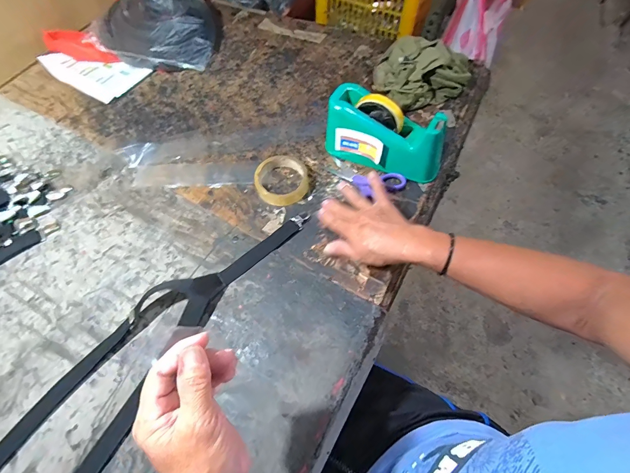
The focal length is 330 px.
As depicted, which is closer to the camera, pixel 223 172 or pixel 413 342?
pixel 223 172

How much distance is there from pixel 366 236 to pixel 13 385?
0.52 metres

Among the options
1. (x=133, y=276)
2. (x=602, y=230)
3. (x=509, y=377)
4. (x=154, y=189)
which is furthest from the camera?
(x=602, y=230)

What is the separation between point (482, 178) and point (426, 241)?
3.977ft

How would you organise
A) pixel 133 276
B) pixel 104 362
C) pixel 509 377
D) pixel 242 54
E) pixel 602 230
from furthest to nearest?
1. pixel 602 230
2. pixel 509 377
3. pixel 242 54
4. pixel 133 276
5. pixel 104 362

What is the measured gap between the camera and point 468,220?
4.867 feet

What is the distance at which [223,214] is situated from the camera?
1.833 feet

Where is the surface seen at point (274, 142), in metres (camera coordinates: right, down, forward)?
(-0.078, -0.181, 0.628)

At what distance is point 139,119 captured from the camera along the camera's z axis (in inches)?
26.61

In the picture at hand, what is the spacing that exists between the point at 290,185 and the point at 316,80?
0.928 feet

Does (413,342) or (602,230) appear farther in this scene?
(602,230)

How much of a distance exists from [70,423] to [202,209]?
344mm

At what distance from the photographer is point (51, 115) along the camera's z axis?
69.5 cm

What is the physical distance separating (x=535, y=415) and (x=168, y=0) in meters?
1.57

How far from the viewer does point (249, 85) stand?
0.71m

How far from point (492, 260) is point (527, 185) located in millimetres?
1350

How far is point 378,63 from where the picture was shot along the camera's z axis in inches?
26.02

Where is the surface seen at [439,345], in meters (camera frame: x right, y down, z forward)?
(0.446, 0.389, 1.167)

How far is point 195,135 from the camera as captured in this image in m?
0.65

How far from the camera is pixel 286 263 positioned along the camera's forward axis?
0.51m

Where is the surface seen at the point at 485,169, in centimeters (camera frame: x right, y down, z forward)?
(76.2, -30.0, 145.7)

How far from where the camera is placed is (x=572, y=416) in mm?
1051

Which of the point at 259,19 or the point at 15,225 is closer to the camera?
the point at 15,225
